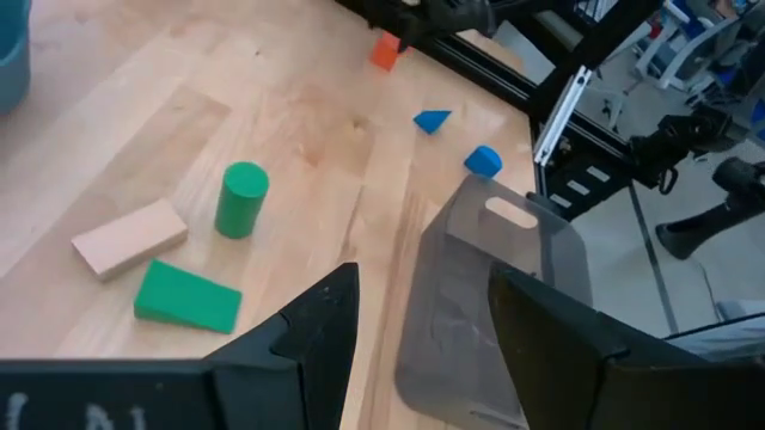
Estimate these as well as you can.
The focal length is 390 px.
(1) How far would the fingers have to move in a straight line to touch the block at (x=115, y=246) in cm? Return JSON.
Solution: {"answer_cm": 22.6}
